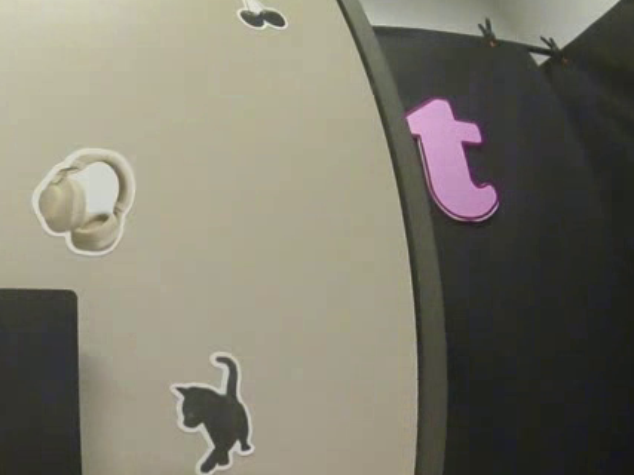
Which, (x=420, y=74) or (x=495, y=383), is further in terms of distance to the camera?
(x=420, y=74)

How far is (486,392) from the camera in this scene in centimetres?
70.7

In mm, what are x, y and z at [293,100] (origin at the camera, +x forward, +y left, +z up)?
(271, 9, 91)

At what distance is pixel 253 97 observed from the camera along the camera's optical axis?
0.263 meters

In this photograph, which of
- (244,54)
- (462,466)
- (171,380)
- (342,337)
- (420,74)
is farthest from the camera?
(420,74)

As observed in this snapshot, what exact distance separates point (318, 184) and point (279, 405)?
13.0 cm

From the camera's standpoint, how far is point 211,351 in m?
0.209

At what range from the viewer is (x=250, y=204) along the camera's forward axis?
0.239 metres

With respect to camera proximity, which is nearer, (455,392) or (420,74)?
(455,392)

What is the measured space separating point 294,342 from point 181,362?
0.183 ft

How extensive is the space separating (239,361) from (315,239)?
8.0cm

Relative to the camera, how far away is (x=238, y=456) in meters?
0.198

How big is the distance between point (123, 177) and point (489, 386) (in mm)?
689

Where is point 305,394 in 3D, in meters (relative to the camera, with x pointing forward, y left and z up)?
(0.218, 0.003, -0.084)

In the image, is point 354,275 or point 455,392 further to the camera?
point 455,392

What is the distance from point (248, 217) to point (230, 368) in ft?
0.278

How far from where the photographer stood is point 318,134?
26.8 centimetres

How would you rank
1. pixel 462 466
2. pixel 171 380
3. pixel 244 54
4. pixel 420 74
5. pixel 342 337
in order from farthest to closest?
pixel 420 74 → pixel 462 466 → pixel 244 54 → pixel 342 337 → pixel 171 380

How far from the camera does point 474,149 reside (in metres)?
0.845

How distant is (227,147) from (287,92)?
0.195ft

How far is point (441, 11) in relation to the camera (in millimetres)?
1165

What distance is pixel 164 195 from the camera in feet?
0.738

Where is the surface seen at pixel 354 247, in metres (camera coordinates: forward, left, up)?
(0.252, -0.020, -0.005)
